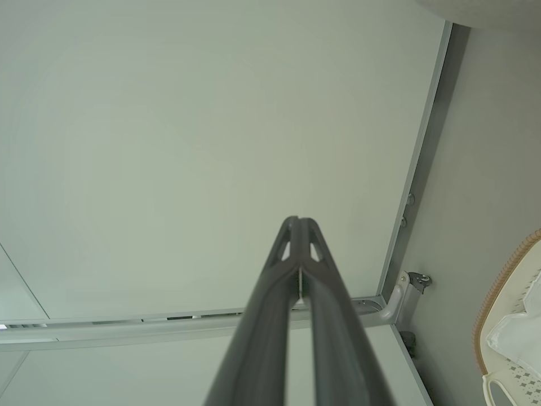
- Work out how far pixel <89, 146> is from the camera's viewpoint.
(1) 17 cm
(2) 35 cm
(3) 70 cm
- (3) 70 cm
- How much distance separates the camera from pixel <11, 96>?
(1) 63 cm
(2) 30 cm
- (1) 63 cm
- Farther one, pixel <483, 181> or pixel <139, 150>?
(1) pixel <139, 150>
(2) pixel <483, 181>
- (1) pixel <139, 150>
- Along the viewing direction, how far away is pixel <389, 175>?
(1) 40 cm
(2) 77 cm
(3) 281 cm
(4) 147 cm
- (2) 77 cm
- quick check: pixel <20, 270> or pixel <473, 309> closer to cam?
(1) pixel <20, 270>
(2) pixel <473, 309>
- (2) pixel <473, 309>
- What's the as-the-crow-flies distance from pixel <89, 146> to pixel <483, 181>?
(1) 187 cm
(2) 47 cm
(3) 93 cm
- (3) 93 cm
